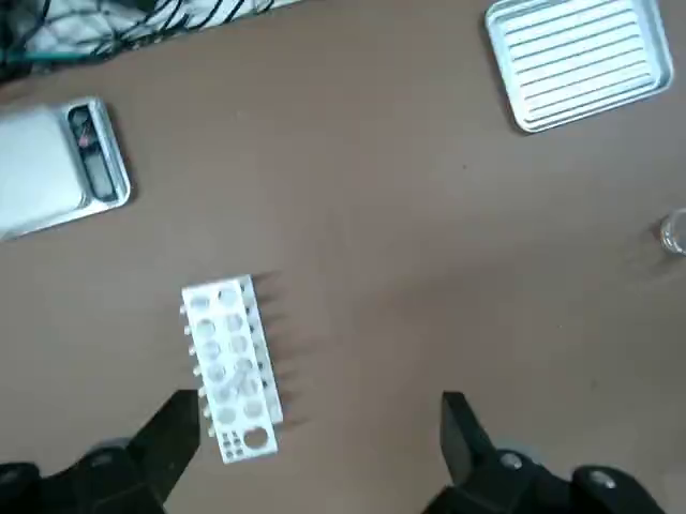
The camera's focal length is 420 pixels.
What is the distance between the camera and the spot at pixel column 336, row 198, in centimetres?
60.9 centimetres

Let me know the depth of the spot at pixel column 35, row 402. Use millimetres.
591 millimetres

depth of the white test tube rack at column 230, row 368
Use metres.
0.510 metres

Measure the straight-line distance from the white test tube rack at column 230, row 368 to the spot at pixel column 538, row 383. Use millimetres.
463 millimetres

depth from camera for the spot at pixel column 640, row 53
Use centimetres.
62.8 centimetres

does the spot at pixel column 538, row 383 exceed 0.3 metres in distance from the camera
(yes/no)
Yes

